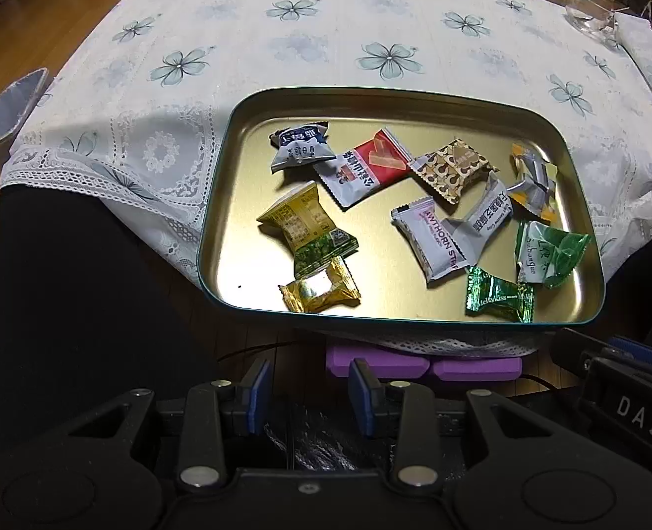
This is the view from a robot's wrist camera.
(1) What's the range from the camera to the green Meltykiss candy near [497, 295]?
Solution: 24.8 centimeters
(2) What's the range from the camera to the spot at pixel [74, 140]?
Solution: 35.9 centimeters
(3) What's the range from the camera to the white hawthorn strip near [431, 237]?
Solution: 26.3 centimeters
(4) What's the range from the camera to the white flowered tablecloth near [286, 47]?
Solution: 38.9 centimeters
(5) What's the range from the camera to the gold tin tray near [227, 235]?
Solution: 27.7 centimeters
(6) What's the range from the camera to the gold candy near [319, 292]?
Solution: 24.3 centimeters
